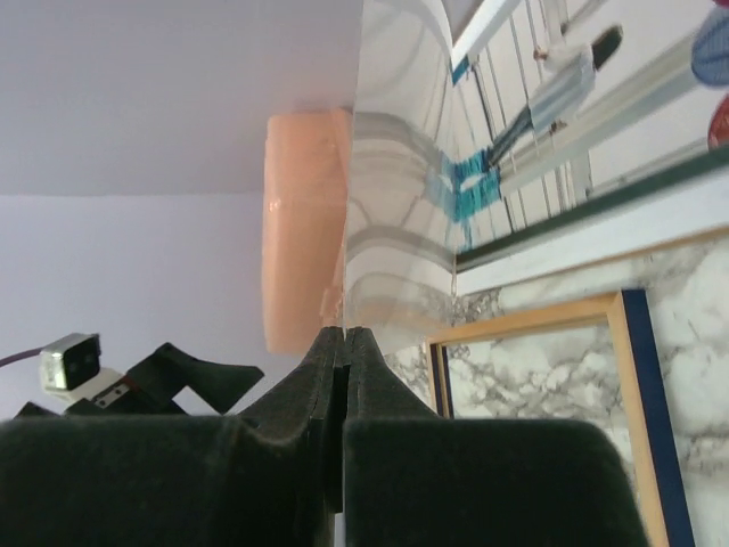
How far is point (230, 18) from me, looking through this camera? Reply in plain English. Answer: Roughly 476 millimeters from the viewpoint.
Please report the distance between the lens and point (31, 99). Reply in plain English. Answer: Estimated at 581 millimeters.
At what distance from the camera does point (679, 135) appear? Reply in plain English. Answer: Its depth is about 259 millimeters.
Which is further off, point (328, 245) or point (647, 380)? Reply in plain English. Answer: The farther one is point (328, 245).
